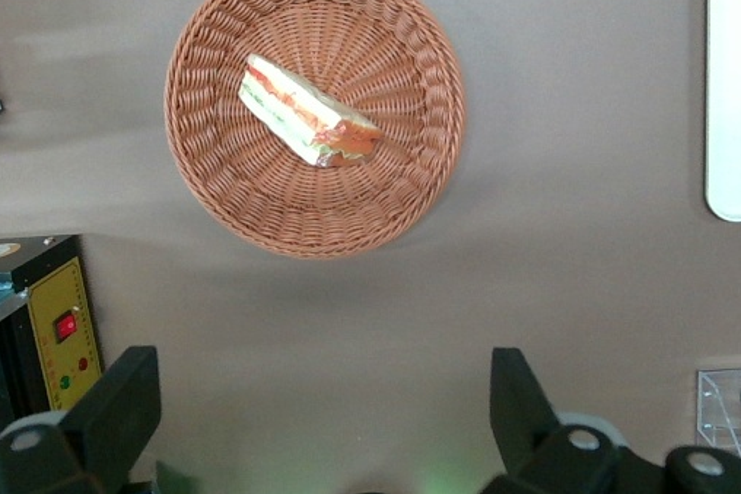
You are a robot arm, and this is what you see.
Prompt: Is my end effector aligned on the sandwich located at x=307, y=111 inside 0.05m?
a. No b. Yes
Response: a

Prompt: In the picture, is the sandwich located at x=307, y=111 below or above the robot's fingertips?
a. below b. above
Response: b

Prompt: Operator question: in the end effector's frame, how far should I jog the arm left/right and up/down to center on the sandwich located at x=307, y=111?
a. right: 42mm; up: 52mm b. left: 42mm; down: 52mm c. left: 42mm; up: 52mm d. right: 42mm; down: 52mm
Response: c

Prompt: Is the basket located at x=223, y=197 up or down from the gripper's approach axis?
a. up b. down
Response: b

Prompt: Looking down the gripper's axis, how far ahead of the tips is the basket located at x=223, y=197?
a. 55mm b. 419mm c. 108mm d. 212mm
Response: b

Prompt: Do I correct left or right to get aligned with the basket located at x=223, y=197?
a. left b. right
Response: a

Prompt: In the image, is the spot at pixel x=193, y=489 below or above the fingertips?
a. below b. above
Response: a

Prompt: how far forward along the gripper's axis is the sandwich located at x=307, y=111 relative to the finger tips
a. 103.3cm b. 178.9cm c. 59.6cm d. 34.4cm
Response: d

